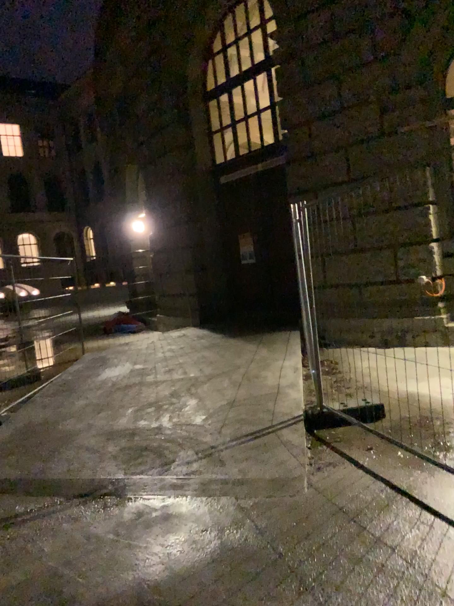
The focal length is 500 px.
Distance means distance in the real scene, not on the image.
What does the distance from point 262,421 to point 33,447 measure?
2028 mm

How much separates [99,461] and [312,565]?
6.90 ft

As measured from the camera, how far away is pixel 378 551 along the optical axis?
8.03 ft

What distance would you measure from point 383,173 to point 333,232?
0.83 m

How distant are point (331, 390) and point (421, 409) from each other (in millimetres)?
1293

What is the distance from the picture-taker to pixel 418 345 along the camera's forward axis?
312 cm

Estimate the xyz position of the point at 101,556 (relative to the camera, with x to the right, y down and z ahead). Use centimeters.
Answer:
(-65, 137, 265)

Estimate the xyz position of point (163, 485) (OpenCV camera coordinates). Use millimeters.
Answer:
(-430, 1292, 3453)

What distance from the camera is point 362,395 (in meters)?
3.81

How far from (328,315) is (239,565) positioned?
2.26m

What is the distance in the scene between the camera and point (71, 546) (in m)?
2.78

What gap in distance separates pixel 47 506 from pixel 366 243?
9.11 feet

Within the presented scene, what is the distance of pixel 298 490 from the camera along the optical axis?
10.5 ft

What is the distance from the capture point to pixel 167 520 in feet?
9.73

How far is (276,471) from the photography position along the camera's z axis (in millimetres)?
3502

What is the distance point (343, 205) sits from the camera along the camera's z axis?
150 inches

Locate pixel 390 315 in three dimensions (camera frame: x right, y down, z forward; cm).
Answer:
(110, 12, 337)

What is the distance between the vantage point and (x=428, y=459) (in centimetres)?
316
